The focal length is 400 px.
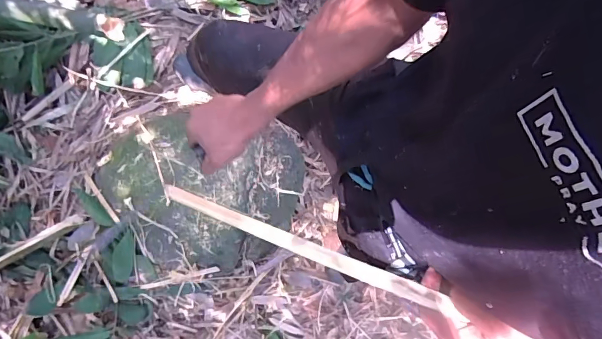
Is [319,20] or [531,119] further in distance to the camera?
[319,20]

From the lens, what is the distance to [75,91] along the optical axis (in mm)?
1188

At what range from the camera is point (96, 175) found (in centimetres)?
112.5

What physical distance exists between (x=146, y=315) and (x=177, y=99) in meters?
0.631

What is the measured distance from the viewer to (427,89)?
0.312 meters

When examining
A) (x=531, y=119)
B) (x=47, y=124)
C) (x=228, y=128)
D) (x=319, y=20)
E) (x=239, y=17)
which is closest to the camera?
(x=531, y=119)

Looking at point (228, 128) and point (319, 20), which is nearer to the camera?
point (319, 20)

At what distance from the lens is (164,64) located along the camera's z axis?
1.232 meters

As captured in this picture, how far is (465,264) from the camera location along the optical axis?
302 millimetres

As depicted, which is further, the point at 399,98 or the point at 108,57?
the point at 108,57

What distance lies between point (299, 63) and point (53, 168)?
0.992 m

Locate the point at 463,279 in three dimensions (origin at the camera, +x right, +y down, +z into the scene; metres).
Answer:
(0.127, 0.086, 0.317)

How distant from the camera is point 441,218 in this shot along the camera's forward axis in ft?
1.037

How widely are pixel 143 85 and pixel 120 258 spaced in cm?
50.9

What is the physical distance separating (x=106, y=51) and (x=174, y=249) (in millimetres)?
629

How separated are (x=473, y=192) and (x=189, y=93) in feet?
3.508

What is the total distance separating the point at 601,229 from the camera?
185 millimetres

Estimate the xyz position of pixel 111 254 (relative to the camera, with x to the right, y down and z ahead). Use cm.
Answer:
(-50.4, 22.7, 107.4)

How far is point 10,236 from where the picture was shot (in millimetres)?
1160

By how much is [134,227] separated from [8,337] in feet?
1.589

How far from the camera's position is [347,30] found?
42.0 cm

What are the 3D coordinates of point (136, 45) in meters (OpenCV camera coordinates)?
(-0.493, -0.373, 1.214)

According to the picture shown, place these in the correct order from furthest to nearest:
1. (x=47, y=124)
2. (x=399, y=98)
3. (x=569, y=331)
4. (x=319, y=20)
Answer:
(x=47, y=124)
(x=319, y=20)
(x=399, y=98)
(x=569, y=331)
